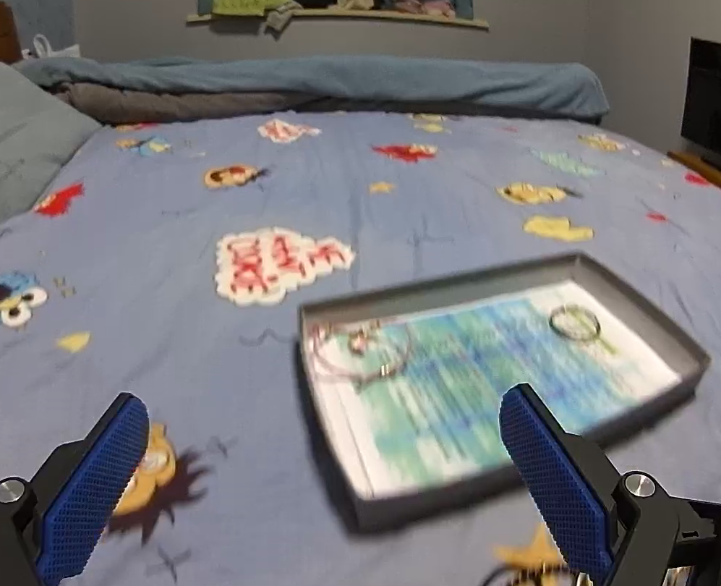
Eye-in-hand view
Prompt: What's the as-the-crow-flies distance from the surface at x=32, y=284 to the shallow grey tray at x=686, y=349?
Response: 63.5 cm

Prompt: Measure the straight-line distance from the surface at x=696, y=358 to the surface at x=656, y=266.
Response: 22.6 cm

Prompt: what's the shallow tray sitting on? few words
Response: a bed with a blue sheet

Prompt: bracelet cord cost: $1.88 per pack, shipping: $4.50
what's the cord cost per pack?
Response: $1.88 per pack

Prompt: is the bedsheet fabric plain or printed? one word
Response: Printed

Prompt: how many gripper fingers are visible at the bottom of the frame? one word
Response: Two

